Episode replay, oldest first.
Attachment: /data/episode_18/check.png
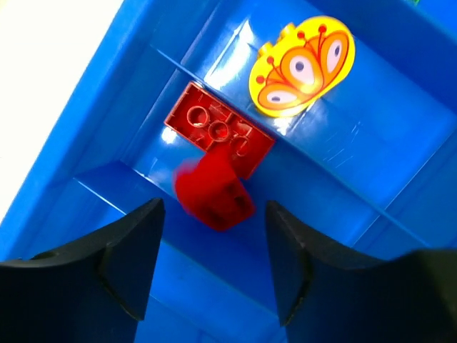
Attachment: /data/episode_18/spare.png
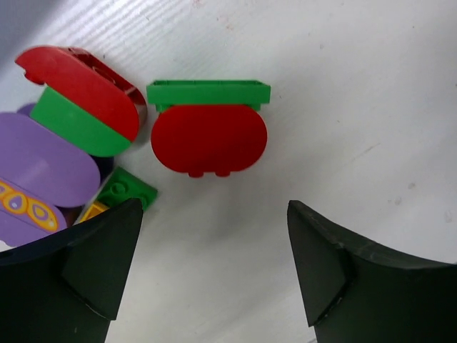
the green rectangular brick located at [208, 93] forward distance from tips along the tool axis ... 4.1 centimeters
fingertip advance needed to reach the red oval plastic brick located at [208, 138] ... 3.0 centimeters
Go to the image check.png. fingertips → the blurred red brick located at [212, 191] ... 3.5 centimeters
